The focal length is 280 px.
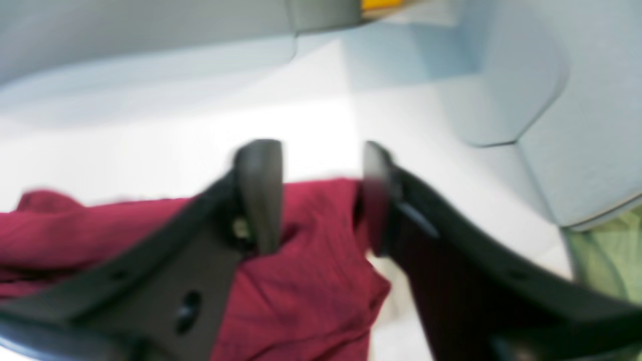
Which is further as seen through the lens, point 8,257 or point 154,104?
point 154,104

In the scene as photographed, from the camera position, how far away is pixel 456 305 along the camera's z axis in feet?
0.218

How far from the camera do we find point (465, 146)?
1.020 ft

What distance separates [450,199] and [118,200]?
370mm

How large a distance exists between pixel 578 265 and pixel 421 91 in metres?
0.244

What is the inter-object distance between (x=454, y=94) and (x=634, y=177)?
0.199m

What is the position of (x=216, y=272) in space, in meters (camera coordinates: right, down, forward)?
(-0.031, 0.027, 0.081)

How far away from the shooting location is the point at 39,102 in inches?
15.88

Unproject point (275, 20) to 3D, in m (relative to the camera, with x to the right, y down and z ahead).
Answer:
(-0.066, -0.232, 0.396)

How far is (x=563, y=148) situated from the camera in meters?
0.238

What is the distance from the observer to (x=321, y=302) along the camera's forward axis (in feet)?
0.694

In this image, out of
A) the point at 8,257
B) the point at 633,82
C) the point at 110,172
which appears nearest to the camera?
the point at 633,82

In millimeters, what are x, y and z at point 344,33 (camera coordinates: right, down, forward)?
(36, -224, 418)

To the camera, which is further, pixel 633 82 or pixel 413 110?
pixel 413 110

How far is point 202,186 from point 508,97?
14.01 inches

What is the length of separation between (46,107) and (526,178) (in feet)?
2.091

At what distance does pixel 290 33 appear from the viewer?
1.366ft

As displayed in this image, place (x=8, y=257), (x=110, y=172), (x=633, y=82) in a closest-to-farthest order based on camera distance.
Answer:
(x=633, y=82), (x=8, y=257), (x=110, y=172)

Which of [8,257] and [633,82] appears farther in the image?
[8,257]

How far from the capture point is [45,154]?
14.01 inches

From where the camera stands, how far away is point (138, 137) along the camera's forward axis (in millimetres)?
357

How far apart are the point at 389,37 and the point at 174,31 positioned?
314 mm

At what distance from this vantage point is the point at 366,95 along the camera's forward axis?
1.177ft
